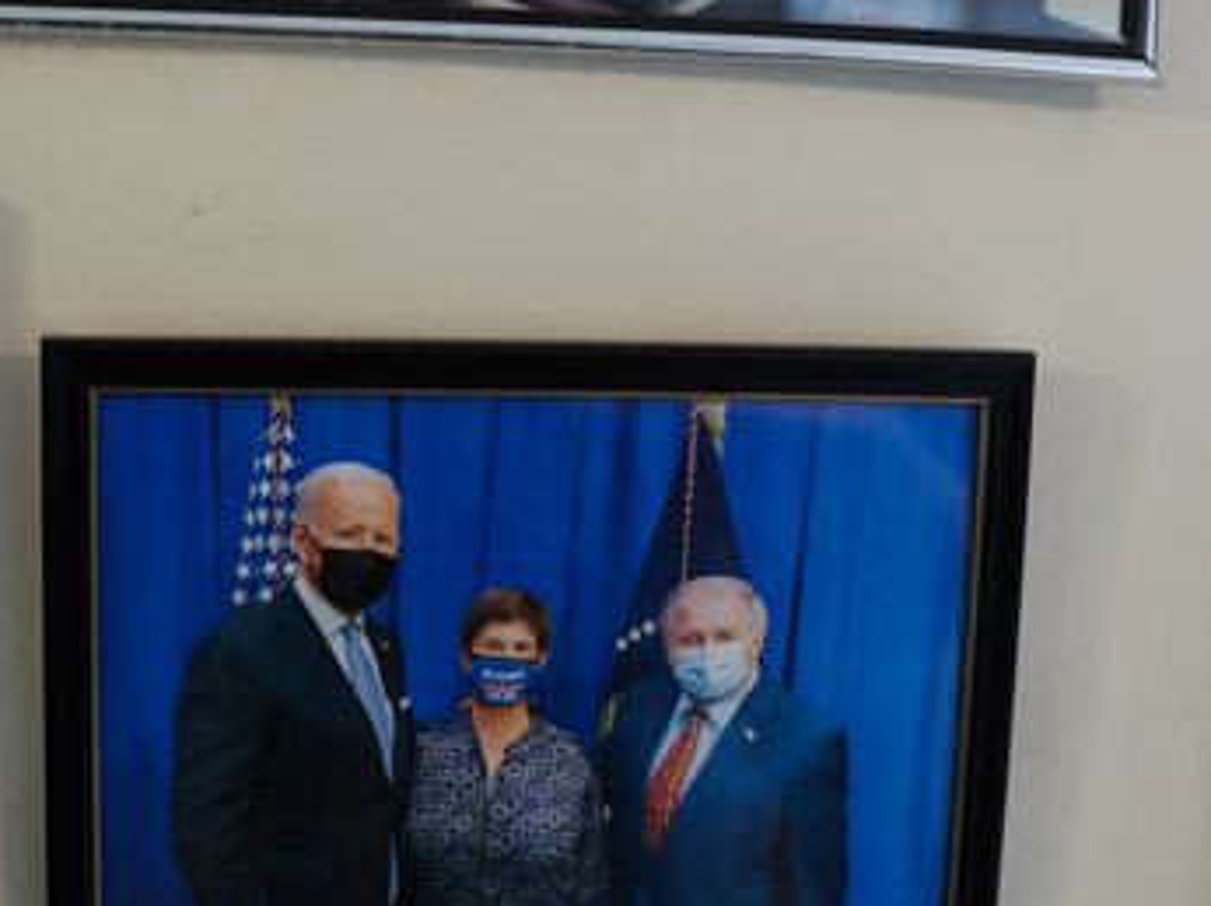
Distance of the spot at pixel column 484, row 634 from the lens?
611 millimeters
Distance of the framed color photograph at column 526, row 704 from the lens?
614 millimeters
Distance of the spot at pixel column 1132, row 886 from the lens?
650 millimeters
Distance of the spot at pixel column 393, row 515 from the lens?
604 millimeters
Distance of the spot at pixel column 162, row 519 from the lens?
601 millimeters
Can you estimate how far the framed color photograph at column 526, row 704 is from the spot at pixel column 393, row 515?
70 millimeters
